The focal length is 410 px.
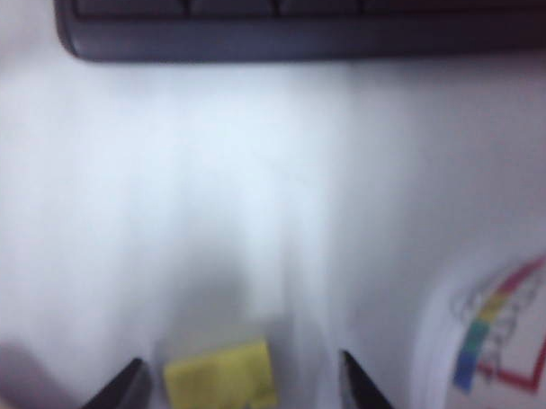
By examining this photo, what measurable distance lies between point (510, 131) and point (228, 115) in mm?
91

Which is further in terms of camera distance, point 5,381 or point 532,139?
point 532,139

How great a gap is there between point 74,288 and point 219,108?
6.5cm

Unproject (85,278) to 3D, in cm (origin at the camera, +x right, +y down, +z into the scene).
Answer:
(-5.0, 2.0, 11.1)

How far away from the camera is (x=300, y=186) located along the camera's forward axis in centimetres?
12.2

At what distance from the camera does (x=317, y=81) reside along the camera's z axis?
12.9cm

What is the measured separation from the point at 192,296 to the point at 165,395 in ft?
0.083

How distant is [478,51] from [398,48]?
0.092ft

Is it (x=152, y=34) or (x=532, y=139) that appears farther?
(x=532, y=139)

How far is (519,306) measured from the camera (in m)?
0.092

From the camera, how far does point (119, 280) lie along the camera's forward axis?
111 millimetres

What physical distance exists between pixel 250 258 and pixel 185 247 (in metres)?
0.018

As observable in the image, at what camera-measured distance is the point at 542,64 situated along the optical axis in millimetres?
138

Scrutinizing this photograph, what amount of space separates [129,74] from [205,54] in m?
0.026

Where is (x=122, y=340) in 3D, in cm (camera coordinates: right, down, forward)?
(-3.9, 3.6, 10.8)

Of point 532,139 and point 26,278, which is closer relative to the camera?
point 26,278

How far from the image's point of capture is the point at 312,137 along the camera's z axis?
0.410 feet

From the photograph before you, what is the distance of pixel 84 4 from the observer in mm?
107

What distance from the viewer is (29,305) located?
4.25 inches

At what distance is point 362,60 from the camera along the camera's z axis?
0.132m

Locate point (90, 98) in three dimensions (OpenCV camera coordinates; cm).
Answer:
(-5.3, -3.1, 12.1)
